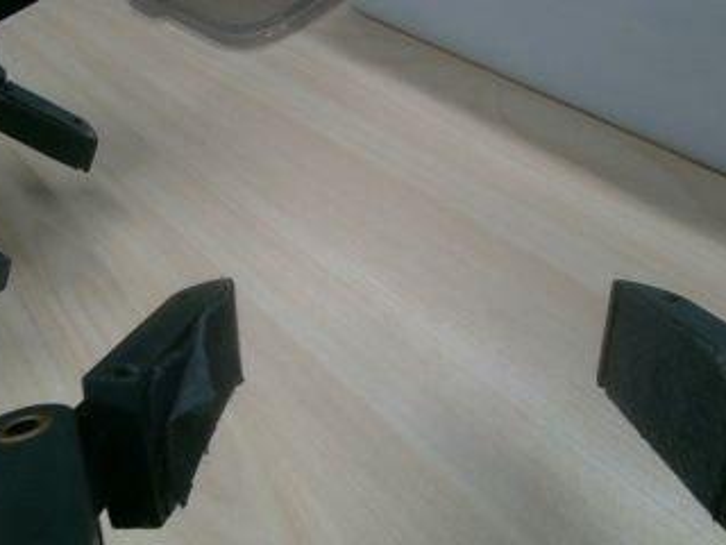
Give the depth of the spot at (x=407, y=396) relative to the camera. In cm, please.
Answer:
16.0 cm
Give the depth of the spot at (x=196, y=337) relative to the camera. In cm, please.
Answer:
8.0 cm
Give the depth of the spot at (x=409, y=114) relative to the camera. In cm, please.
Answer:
23.5 cm
